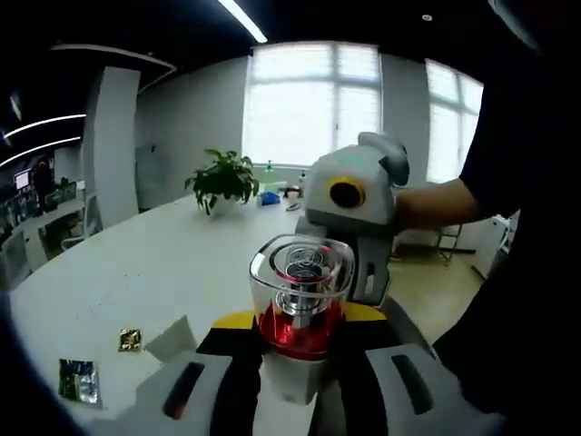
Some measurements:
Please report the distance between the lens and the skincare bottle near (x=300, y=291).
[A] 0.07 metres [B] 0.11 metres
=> A
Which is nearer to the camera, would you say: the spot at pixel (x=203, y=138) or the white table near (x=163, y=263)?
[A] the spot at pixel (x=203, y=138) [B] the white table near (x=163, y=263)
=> B
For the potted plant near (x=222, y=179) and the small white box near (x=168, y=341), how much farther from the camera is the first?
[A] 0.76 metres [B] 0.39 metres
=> A
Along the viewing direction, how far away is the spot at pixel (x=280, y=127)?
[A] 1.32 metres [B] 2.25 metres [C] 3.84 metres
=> B
